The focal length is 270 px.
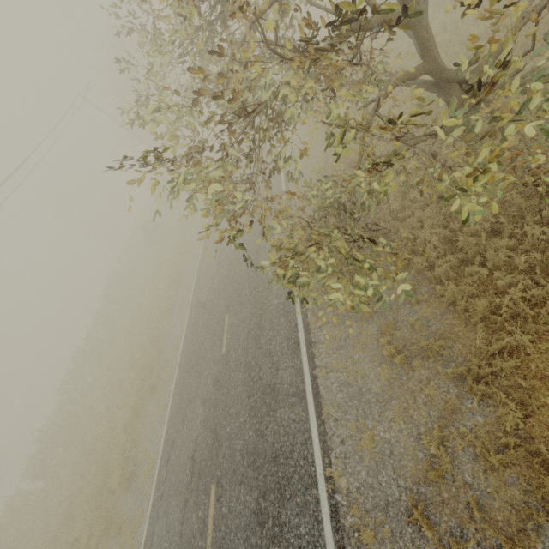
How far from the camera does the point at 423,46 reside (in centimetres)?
485

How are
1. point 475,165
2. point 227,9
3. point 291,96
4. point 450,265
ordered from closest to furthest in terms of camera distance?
point 291,96, point 227,9, point 475,165, point 450,265

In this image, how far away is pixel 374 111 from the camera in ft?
15.1

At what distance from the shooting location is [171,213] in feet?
99.8

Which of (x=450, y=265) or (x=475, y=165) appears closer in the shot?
(x=475, y=165)

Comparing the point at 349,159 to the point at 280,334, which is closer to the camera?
the point at 280,334

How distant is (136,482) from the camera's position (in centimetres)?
1099

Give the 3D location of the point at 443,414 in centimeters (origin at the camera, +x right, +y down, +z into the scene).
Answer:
(322, 268, 524)

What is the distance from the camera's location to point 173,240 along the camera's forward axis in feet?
78.5

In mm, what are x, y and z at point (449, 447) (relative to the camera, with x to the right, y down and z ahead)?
(3160, 3114, 4945)

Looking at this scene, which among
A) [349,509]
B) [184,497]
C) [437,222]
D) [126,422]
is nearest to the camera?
[349,509]

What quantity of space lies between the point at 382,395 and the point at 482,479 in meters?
2.04

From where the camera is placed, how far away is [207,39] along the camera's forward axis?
6.17 metres

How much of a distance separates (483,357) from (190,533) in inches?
347

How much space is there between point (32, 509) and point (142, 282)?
15452 millimetres

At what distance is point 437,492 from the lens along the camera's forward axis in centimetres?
477

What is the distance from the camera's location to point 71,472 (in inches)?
611

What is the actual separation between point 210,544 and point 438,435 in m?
6.41

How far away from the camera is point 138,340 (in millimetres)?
18234

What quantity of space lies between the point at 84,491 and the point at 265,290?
1350 cm

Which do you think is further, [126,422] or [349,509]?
[126,422]

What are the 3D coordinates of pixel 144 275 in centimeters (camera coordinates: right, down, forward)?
(-1191, 12, 2516)

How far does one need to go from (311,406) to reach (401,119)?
21.4 feet
